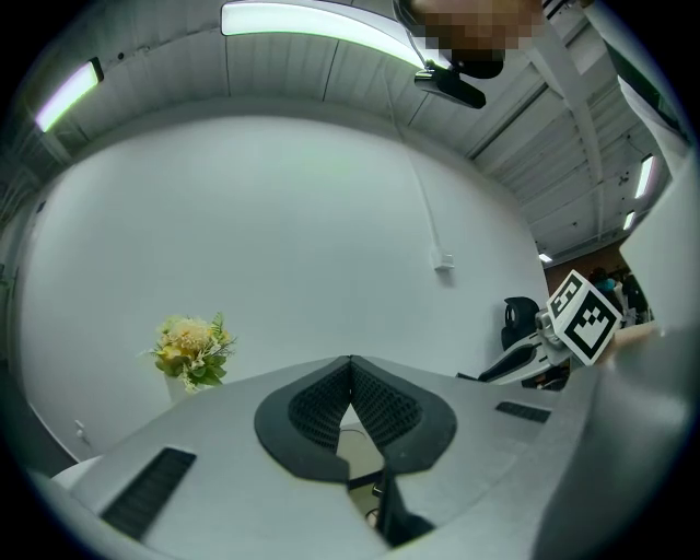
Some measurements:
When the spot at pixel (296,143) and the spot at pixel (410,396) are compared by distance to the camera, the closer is the spot at pixel (410,396).
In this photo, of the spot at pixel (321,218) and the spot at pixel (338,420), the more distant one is the spot at pixel (321,218).
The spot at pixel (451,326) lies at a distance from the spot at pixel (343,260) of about 21 inches.
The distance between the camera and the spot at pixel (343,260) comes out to 22 inches.
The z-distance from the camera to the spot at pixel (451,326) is 24 inches.
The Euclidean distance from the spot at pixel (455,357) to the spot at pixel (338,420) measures 28 inches.
